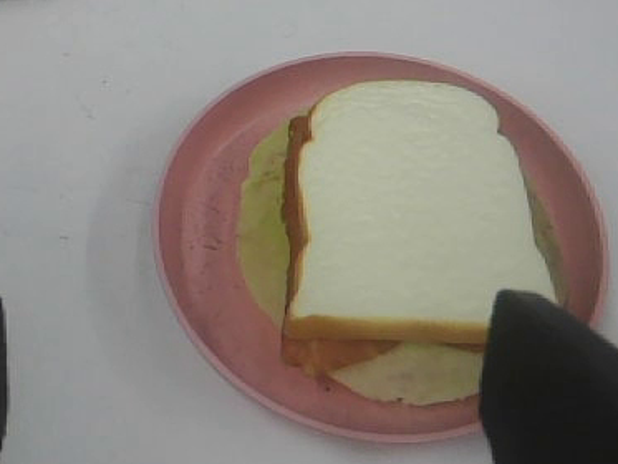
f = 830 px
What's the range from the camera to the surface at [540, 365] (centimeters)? The surface at [540, 365] sits about 10.7 centimeters away.
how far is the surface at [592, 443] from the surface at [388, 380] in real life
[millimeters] Around 270 millimeters, point to point.
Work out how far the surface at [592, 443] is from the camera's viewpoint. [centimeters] I'd estimate 9.6 centimeters.
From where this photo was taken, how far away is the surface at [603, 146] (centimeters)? Its depth is about 46.1 centimeters.
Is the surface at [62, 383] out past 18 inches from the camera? no
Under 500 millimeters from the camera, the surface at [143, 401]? yes
